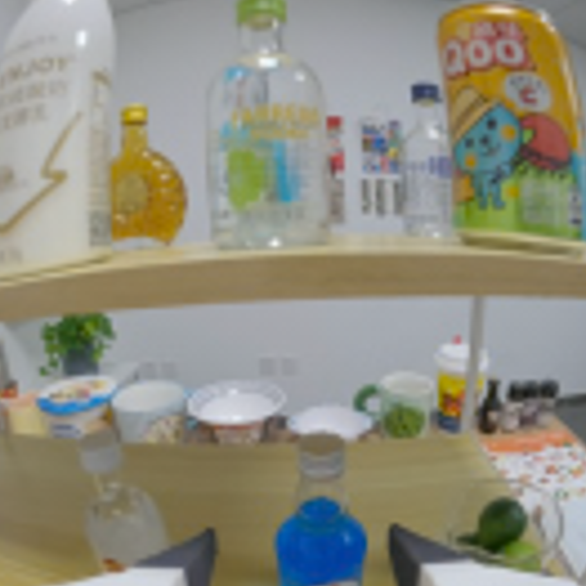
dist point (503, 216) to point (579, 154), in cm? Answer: 3.8
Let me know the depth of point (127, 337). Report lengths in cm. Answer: 200.4
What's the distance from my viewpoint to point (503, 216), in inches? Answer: 4.2
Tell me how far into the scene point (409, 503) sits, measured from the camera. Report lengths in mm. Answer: 226
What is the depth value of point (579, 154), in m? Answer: 0.094
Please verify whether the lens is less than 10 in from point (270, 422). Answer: no
